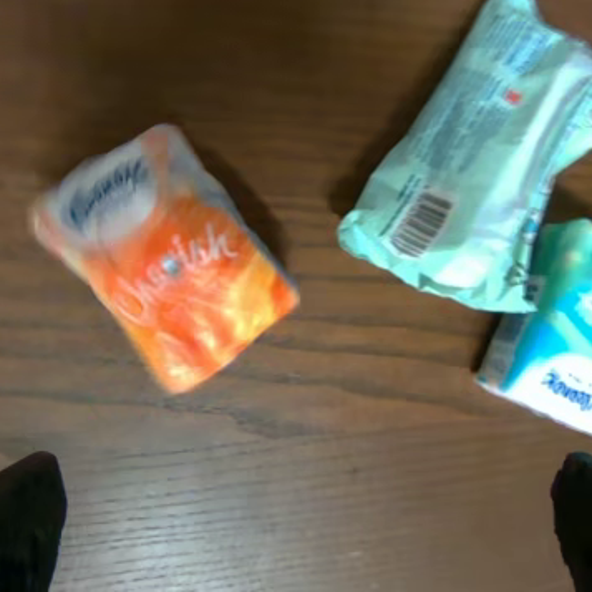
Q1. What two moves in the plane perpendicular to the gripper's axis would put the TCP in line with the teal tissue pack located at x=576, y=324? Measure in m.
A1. right 0.103 meters and down 0.027 meters

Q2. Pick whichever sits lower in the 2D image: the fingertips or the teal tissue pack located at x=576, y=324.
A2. the fingertips

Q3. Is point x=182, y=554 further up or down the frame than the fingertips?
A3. down

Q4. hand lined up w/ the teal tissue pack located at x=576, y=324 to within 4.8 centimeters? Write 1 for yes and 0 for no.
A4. 0

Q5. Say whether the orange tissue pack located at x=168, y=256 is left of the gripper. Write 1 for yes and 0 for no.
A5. 1

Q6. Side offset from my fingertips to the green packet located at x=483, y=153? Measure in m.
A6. right 0.062 meters

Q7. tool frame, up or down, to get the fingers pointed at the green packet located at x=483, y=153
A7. up

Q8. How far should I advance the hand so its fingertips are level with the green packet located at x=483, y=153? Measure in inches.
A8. 4.5 inches

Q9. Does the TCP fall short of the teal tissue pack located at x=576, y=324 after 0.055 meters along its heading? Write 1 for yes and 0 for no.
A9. 1

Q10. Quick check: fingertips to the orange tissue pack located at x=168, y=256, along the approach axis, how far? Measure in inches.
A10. 3.0 inches

